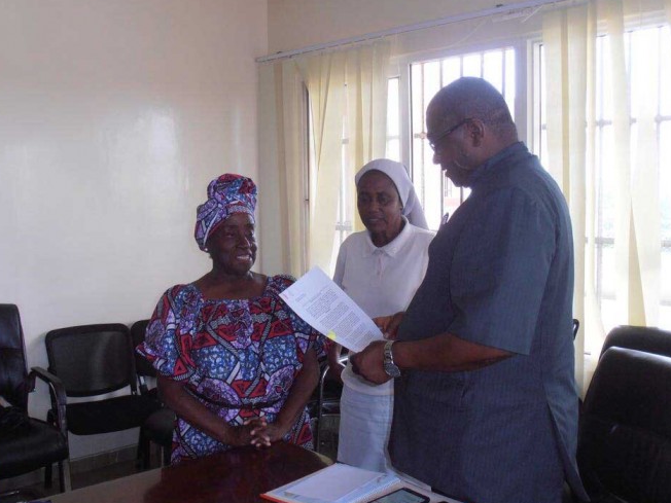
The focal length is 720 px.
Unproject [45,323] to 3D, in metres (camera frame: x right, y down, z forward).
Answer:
(-1.76, 0.44, 4.32)

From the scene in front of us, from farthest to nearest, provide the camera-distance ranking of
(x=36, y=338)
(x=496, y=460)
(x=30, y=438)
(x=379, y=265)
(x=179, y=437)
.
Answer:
1. (x=36, y=338)
2. (x=30, y=438)
3. (x=379, y=265)
4. (x=179, y=437)
5. (x=496, y=460)

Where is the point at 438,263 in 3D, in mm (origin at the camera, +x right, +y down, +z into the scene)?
(246, 29, 1705)

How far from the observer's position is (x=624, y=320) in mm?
3285

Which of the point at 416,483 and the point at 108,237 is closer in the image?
the point at 416,483

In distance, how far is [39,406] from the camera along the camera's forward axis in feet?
14.2

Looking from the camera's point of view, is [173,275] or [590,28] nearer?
[590,28]

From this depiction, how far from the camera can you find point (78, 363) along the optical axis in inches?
168

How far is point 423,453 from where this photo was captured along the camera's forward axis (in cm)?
174

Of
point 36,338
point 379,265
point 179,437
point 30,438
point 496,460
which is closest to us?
point 496,460

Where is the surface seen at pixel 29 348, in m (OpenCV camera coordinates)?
(-1.83, 0.58, 4.27)

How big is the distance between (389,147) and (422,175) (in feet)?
1.02

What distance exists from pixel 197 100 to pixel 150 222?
926mm

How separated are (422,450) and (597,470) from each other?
2.57 ft

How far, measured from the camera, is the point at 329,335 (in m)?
2.01

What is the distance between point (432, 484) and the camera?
1.71 m

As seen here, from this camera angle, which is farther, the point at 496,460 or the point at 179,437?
the point at 179,437

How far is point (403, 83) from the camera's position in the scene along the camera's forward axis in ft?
14.3

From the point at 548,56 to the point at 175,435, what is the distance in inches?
99.3

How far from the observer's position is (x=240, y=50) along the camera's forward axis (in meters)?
5.20

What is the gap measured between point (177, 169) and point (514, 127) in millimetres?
3506

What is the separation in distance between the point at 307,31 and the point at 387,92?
1.03 meters

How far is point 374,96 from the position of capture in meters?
4.37
